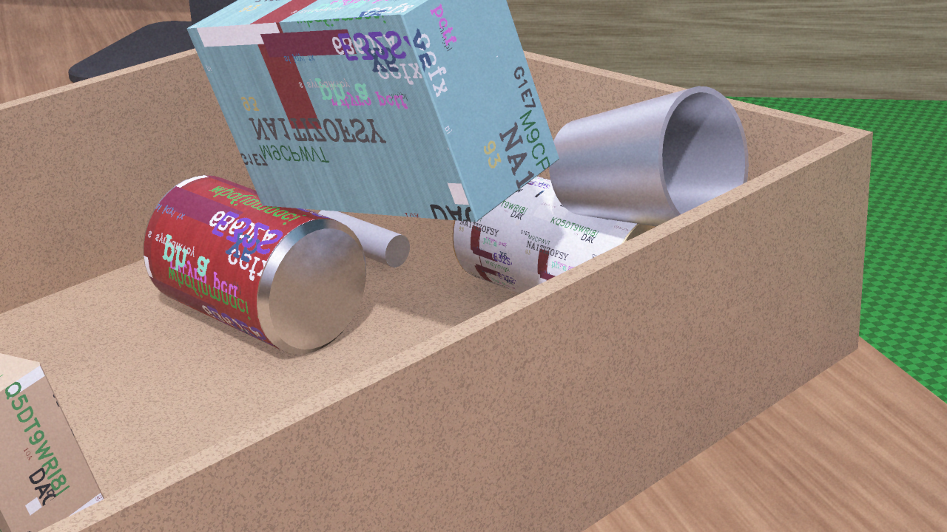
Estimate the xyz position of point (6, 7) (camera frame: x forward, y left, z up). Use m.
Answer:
(1.531, 0.467, 0.258)

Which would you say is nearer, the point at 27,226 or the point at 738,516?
the point at 738,516

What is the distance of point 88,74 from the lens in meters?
1.275

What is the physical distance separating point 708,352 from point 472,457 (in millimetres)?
153

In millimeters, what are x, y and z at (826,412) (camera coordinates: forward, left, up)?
(744, -171, -71)

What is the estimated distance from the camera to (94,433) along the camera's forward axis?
2.459ft

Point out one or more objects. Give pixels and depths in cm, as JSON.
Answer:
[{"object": "can", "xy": [255, 263], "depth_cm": 78.2}, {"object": "cup", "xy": [630, 163], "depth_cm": 73.6}]

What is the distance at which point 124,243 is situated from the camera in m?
0.927

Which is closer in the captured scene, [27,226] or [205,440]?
[205,440]

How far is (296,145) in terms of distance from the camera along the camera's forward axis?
2.499ft

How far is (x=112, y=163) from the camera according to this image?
90.5 cm

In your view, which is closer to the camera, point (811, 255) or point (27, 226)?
point (811, 255)

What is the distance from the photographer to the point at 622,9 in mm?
3069

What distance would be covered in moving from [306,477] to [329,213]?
428 millimetres

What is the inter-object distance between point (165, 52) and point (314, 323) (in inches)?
23.24

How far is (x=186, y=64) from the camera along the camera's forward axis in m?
0.925

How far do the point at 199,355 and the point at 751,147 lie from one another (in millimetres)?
312

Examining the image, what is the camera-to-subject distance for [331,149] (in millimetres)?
744
